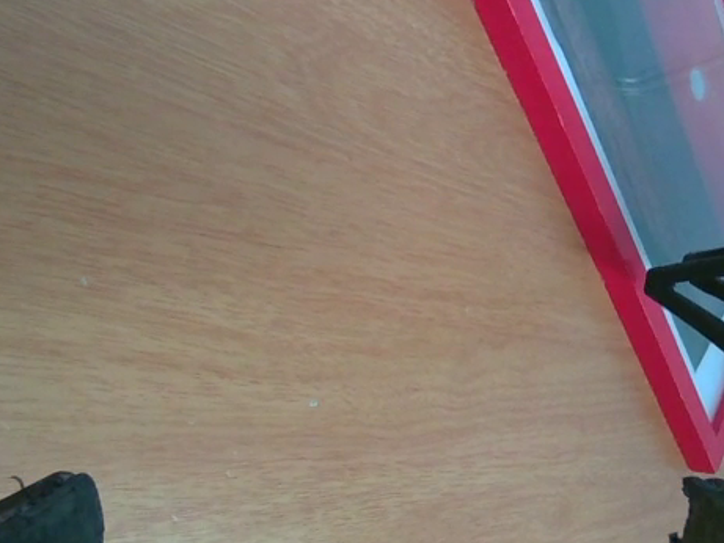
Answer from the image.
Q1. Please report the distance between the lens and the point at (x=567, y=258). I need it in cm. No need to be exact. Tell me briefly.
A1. Approximately 37cm.

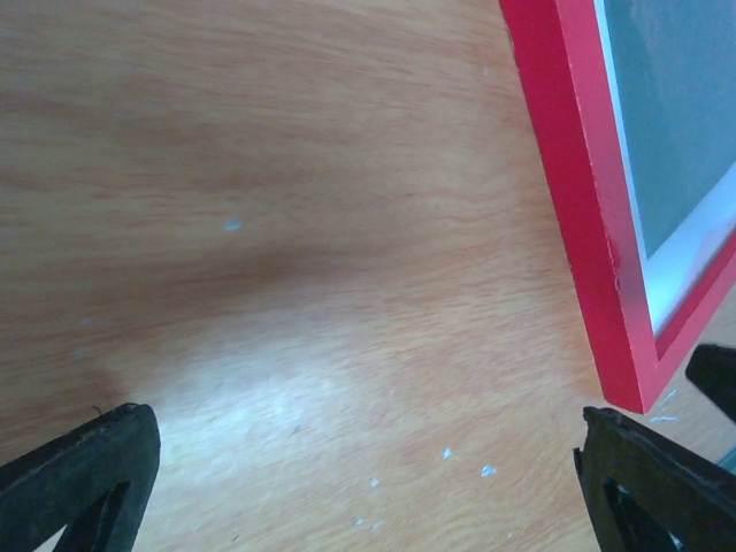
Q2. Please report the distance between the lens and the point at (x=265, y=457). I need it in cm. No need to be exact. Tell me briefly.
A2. Approximately 13cm.

